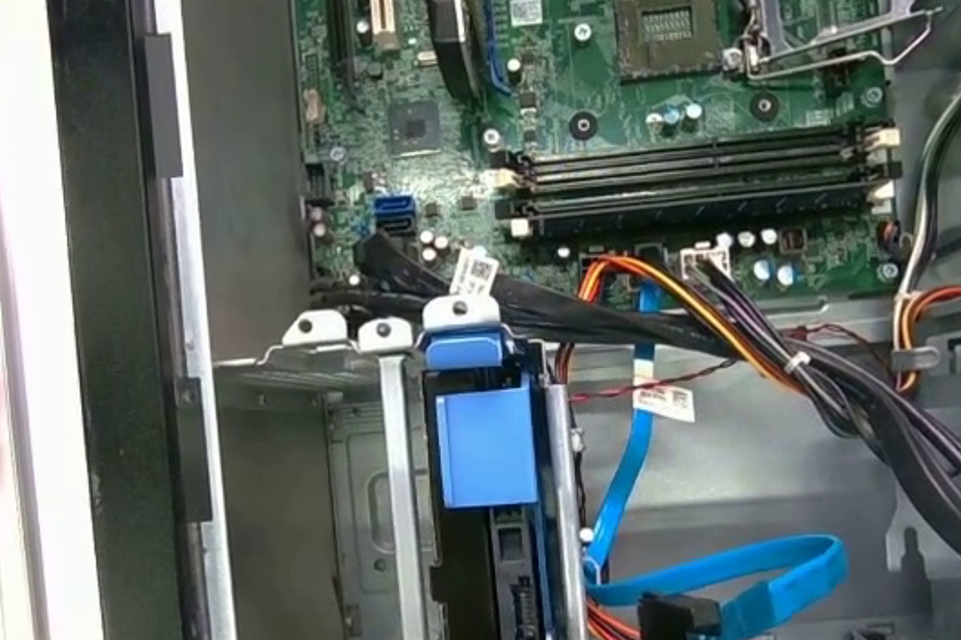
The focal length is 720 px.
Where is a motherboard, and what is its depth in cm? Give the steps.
Pixel: (544, 120)
Opposite edges: (303, 136), (894, 136)
Size in pixels = 894 - 303 = 591 px
Real size ≈ 24.0 cm
Depth = focal length · real size / size in pixels = 720 · 24.0 / 591 = 29.2 cm
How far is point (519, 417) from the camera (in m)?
0.16
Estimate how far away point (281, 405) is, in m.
0.27
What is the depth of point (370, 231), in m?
0.31
